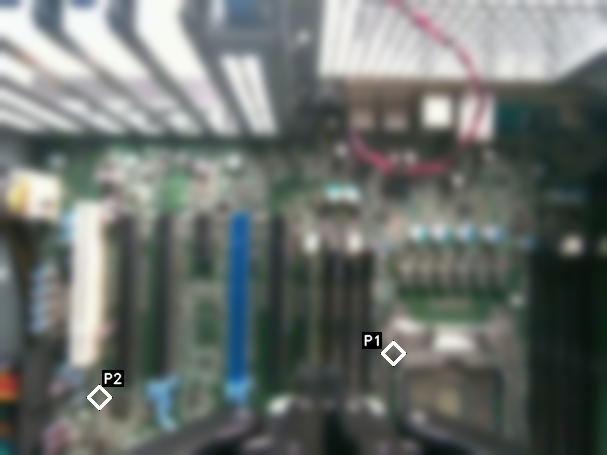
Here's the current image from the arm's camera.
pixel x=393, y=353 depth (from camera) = 206 mm.
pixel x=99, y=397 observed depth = 207 mm.
